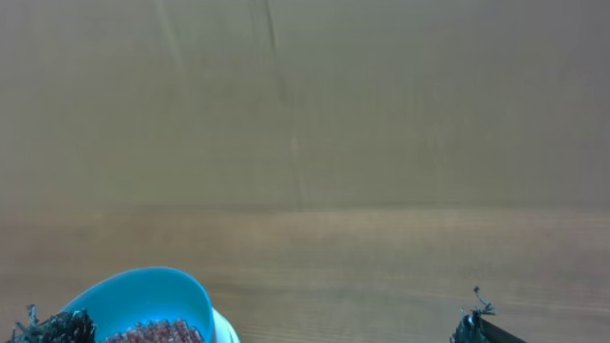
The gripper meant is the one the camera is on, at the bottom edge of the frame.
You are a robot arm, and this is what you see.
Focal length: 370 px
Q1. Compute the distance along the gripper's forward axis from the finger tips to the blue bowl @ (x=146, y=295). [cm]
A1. ~23.4 centimeters

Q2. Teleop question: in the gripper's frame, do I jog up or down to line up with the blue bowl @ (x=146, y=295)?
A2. down

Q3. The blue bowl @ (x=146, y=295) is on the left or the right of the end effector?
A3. left

